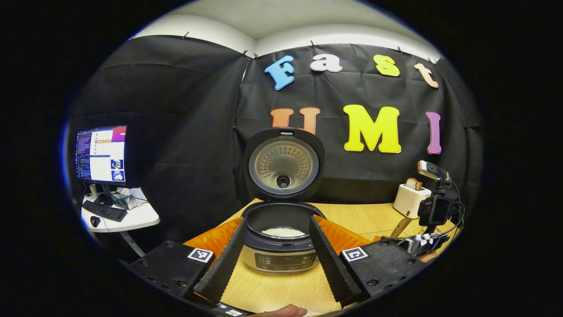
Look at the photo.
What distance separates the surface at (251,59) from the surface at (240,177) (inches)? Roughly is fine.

~46in.

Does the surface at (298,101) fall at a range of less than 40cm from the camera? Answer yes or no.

No.

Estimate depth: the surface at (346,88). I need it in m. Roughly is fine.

~0.64m.

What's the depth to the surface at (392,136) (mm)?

~544mm.

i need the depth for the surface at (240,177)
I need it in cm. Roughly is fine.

~93cm.

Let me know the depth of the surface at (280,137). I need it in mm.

~329mm.

